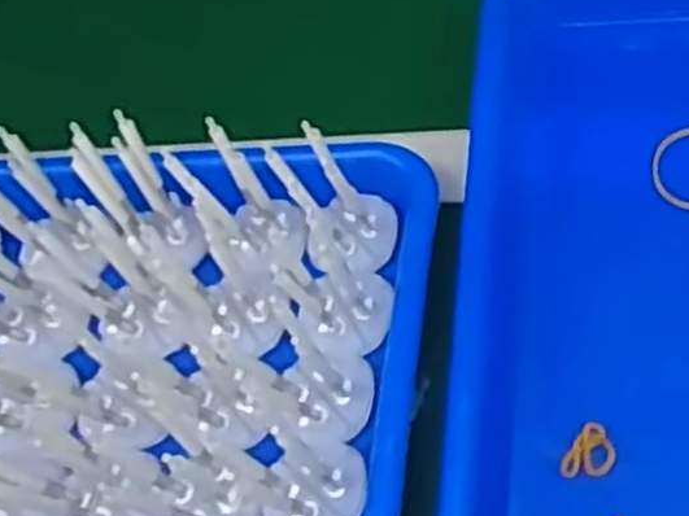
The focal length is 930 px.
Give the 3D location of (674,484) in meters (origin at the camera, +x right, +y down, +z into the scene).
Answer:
(0.116, 0.082, 0.316)

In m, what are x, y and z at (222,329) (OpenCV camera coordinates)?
(-0.042, 0.027, 0.389)

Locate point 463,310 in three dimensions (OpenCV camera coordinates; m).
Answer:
(0.045, 0.019, 0.347)

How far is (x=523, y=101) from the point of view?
1.294 feet

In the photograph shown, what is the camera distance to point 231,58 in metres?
1.021

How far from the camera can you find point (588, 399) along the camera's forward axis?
13.39 inches

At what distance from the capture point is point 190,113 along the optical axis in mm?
1031

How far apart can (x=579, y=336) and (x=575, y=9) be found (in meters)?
0.162

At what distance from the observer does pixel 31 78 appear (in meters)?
0.938

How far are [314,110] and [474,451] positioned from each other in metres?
0.762

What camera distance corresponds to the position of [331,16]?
1.015 metres

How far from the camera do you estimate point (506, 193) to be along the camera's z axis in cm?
37.5

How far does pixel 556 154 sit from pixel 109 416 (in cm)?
19.6

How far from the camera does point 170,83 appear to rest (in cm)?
101.3

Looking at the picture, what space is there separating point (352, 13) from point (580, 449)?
2.503 feet

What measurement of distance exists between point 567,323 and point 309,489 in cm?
11.1

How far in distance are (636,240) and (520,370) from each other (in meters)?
0.072

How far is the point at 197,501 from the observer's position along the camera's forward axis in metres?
0.364
